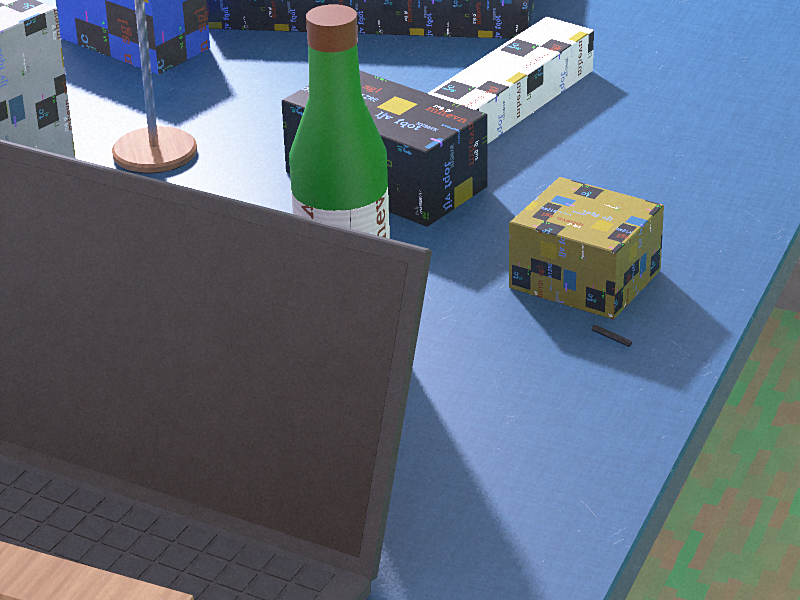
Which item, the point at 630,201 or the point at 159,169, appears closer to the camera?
the point at 630,201

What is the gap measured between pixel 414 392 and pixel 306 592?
0.211 m

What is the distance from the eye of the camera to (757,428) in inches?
87.99

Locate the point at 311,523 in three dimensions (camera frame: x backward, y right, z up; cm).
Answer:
(-111.1, -4.9, -12.3)

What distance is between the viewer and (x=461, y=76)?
155.1 centimetres

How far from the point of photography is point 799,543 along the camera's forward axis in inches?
81.43

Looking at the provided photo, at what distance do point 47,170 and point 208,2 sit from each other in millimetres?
577

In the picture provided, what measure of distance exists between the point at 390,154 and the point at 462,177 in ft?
0.193

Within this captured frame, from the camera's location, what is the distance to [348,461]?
109.6 cm

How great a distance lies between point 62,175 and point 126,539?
211 millimetres

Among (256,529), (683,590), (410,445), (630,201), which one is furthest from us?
(683,590)

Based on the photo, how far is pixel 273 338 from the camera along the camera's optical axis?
110.7 centimetres

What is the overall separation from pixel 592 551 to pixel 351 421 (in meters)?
0.159

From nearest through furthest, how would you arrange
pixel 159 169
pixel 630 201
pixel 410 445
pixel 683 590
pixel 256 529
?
1. pixel 256 529
2. pixel 410 445
3. pixel 630 201
4. pixel 159 169
5. pixel 683 590

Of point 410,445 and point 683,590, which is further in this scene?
point 683,590

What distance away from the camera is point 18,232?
117.5 centimetres

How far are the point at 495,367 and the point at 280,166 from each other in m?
0.309

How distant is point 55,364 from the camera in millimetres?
1175

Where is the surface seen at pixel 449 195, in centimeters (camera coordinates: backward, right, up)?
(-144.3, 3.5, 7.5)

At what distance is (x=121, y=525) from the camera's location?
45.00 inches

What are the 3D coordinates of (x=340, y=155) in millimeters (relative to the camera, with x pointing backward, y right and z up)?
(-1214, -36, 87)

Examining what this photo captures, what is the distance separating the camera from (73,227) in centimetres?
115.7
